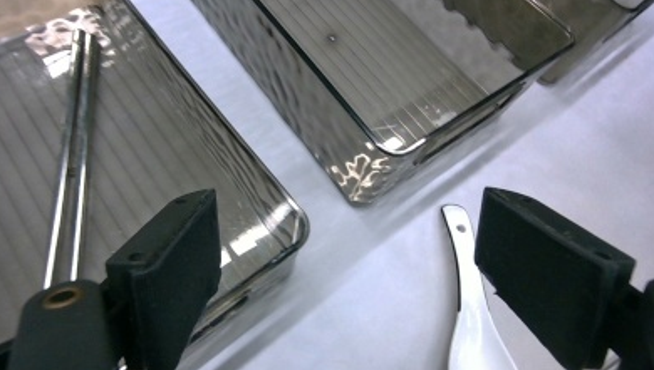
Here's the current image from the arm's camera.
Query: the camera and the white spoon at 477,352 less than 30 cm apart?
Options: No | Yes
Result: Yes
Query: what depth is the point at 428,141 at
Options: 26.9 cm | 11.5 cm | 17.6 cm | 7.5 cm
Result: 17.6 cm
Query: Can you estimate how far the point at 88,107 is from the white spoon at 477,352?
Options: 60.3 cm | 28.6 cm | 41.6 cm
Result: 28.6 cm
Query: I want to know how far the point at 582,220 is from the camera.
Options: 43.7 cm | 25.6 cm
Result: 25.6 cm
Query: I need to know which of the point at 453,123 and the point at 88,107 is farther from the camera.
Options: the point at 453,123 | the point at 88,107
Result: the point at 88,107
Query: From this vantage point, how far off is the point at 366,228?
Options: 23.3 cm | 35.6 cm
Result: 23.3 cm
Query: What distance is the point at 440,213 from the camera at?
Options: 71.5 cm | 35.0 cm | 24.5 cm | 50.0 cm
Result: 24.5 cm
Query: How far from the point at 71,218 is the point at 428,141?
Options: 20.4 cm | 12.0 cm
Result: 20.4 cm
